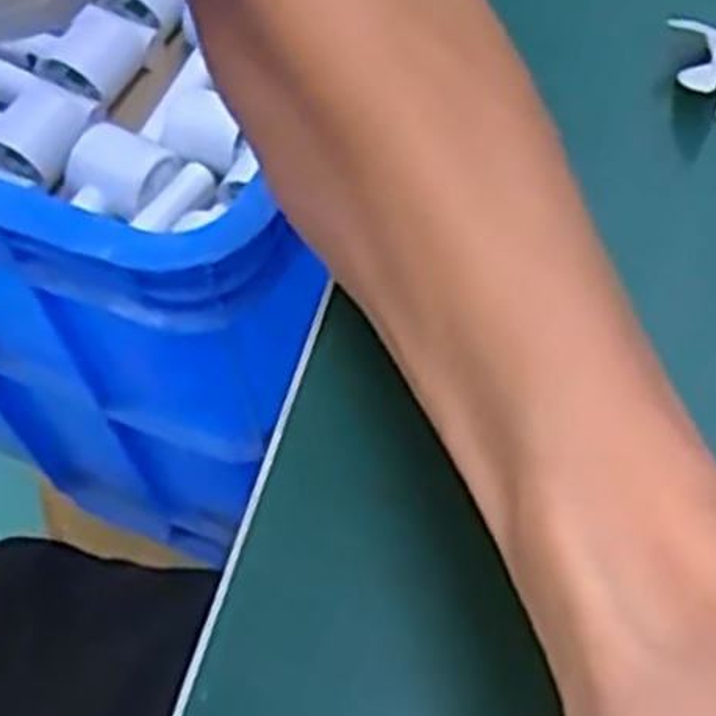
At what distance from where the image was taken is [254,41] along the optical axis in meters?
0.263

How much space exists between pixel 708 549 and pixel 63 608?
353 millimetres

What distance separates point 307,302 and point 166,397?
10.8cm

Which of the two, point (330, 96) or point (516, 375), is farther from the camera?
point (330, 96)

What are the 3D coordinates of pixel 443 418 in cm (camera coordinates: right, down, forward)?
(1.6, 1.1, 21.5)

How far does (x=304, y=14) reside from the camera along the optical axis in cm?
24.5

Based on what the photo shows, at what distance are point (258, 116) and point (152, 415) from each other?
306mm

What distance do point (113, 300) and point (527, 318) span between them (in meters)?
0.285

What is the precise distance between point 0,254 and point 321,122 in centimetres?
25.8

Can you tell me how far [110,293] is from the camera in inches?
17.87

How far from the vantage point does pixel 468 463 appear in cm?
20.8

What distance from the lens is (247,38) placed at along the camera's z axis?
26.6cm

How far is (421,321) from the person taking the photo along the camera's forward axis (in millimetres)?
219

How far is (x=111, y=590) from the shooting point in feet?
1.582

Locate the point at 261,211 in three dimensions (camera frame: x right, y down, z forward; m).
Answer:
(-0.032, -0.051, 0.404)

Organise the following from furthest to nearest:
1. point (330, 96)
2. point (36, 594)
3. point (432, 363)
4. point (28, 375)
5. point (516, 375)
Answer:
point (28, 375), point (36, 594), point (330, 96), point (432, 363), point (516, 375)

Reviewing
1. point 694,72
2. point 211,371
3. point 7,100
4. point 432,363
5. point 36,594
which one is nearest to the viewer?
point 432,363

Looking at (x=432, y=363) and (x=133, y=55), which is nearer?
(x=432, y=363)

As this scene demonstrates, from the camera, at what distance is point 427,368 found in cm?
21.9

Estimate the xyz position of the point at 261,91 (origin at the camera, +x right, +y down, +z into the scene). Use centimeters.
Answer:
(-2.2, -6.2, 27.1)

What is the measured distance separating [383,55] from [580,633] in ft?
0.409

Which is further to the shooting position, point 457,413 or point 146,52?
point 146,52

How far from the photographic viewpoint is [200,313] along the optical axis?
45.0cm
